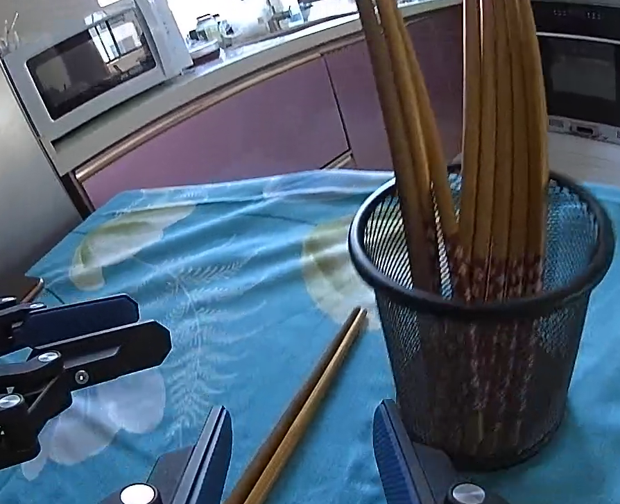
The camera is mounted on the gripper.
Question: How far is the surface at (160, 294) from where the picture was taken? Give it in cm.
Answer: 32.9

Question: How far back from the lens is the surface at (603, 458)? Give it in cm.
Answer: 13.3

Question: From the camera, how far is the surface at (419, 171)? Give it in cm.
Answer: 15.8

Question: how far away is the surface at (7, 330) from the camera in this shot
Give it in cm.
Answer: 15.2

Question: Depth reading at the surface at (441, 412)? Give it in cm.
Answer: 14.4

Question: Has the surface at (83, 462) got more than 49cm of space between it and the camera? Yes or no?
Answer: no

Question: What's the 3D distance the surface at (603, 458) to the surface at (160, 294)? Give it in cm.
Answer: 31.9

